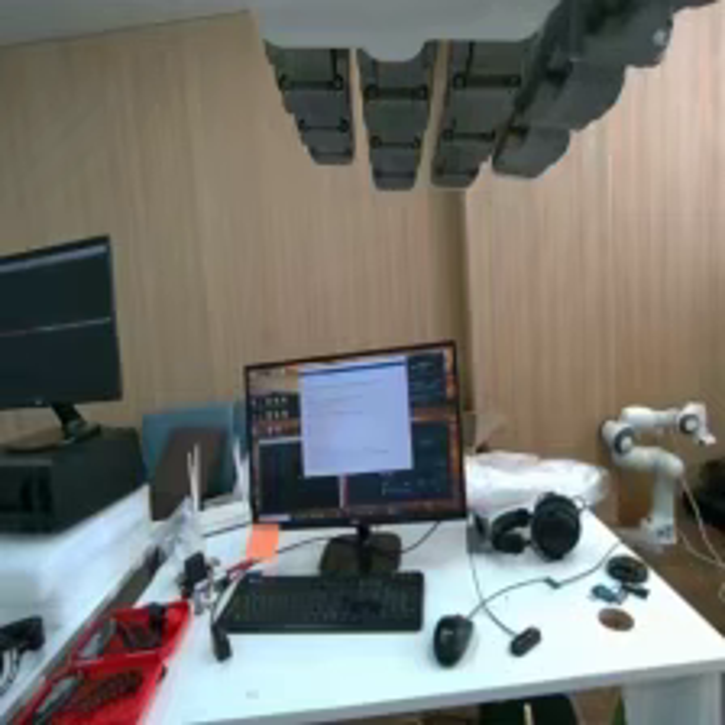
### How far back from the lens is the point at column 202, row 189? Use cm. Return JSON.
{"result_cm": 268.0}

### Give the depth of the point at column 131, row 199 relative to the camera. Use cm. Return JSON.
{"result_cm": 267.6}

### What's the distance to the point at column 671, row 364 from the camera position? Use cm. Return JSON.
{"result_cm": 267.5}

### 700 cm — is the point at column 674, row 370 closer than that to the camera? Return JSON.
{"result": true}

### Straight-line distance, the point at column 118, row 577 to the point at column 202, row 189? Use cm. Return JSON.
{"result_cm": 197.1}

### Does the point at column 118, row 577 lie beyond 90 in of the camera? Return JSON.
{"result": false}

